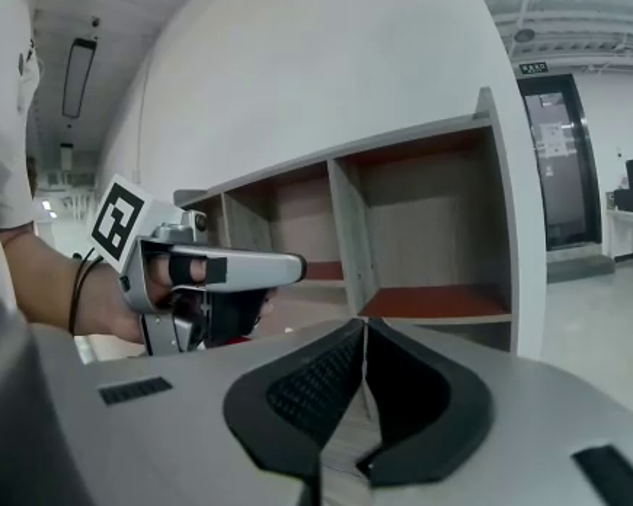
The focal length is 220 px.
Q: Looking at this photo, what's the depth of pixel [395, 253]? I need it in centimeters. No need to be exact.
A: Roughly 44 centimeters.
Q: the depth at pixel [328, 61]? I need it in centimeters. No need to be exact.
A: Roughly 42 centimeters.
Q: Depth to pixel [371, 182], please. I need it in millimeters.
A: Roughly 435 millimeters.
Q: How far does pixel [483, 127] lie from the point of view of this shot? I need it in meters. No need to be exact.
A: Roughly 0.20 meters.
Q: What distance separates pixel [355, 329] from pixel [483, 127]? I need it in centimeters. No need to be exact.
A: Roughly 30 centimeters.
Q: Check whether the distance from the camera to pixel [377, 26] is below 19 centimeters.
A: No.
